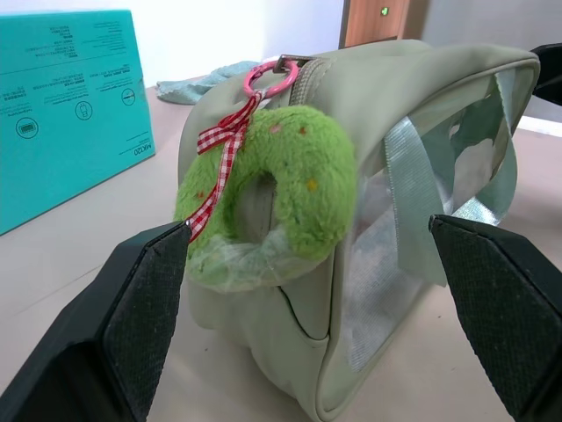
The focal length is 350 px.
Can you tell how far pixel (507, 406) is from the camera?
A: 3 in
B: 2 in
A
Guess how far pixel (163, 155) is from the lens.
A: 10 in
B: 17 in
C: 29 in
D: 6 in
B
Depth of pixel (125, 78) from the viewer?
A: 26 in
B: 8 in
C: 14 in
C
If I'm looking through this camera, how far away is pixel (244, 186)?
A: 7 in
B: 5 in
B
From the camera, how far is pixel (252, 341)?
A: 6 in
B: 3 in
A
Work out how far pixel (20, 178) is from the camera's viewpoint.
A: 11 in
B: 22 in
A
